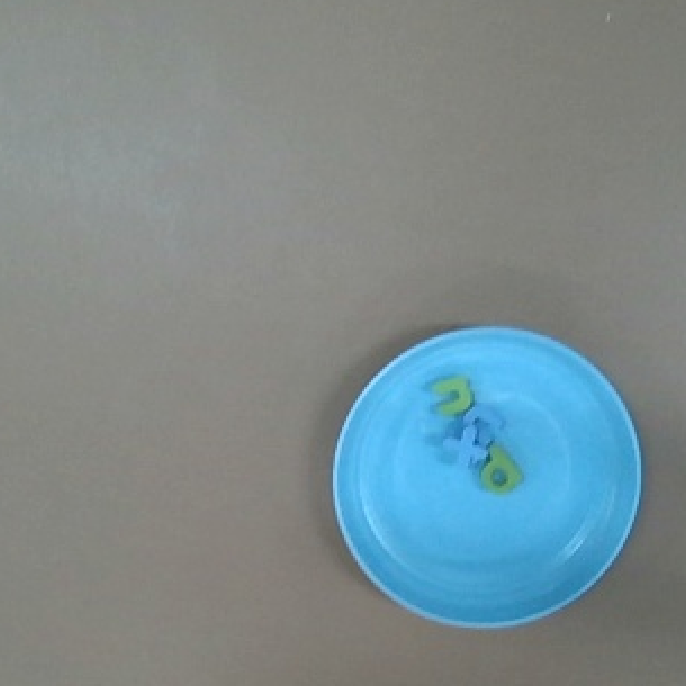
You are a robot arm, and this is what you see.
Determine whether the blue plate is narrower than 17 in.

yes

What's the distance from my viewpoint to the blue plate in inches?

about 23.4 in

